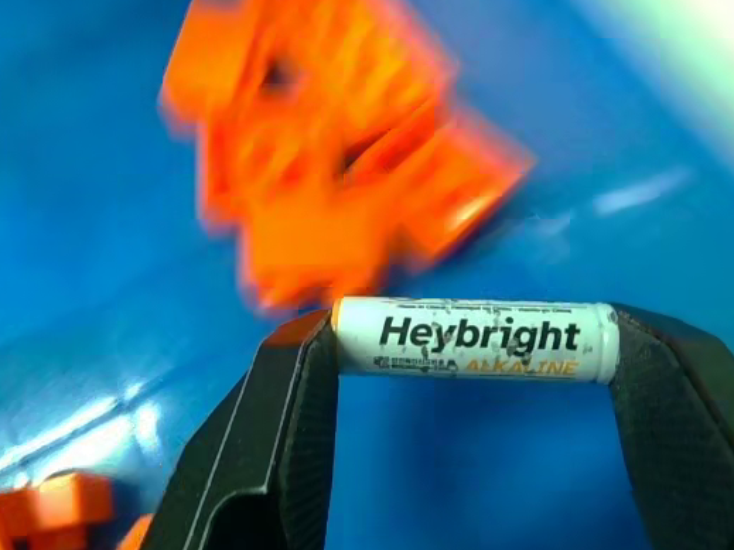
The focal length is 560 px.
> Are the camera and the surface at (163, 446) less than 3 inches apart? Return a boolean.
False
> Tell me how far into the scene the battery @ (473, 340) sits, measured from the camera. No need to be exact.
4 inches, roughly.
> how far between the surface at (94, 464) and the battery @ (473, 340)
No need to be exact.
It comes to 4 inches.
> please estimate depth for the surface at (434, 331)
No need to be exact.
About 4 inches.
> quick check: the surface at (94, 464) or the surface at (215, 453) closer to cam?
The surface at (215, 453) sits closer.
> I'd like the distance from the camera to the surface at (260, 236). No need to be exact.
Maybe 5 inches.
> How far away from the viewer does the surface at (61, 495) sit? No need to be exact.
It's 4 inches away.
